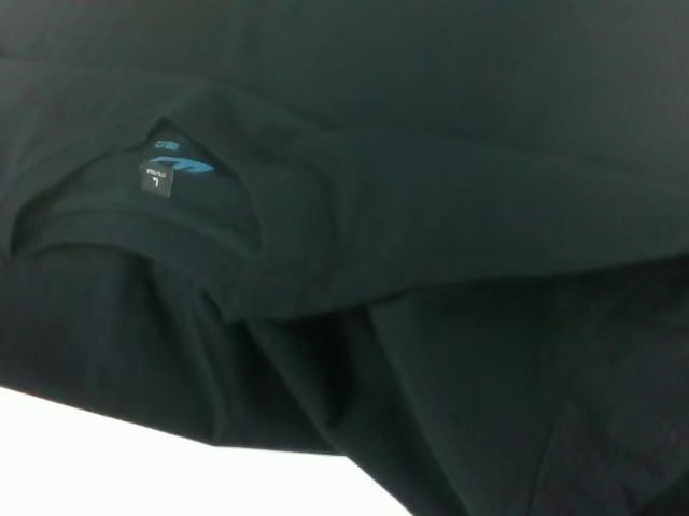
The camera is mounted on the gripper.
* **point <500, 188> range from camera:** 0.277 m
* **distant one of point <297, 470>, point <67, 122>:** point <67, 122>
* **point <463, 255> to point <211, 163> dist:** 0.145 m
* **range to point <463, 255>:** 0.266 m
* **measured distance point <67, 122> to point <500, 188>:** 0.262 m
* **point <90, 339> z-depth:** 0.309 m
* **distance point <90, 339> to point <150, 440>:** 0.064 m
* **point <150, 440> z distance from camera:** 0.274 m
